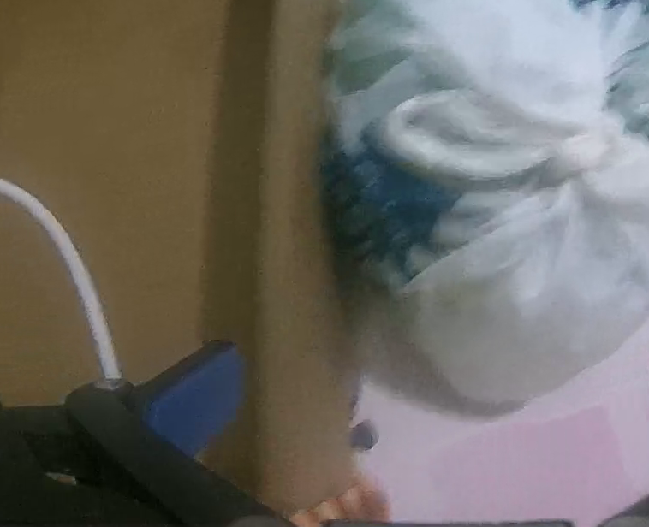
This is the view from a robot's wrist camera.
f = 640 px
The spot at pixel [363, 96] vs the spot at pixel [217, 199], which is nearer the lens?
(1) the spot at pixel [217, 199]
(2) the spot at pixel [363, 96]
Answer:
2
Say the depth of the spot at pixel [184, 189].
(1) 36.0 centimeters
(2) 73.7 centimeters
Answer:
1
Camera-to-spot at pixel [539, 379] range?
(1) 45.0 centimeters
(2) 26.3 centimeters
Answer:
2
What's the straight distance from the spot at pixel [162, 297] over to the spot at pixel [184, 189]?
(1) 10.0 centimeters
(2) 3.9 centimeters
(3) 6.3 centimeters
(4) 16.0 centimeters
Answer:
3
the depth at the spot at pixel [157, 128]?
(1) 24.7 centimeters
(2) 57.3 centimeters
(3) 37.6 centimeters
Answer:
3
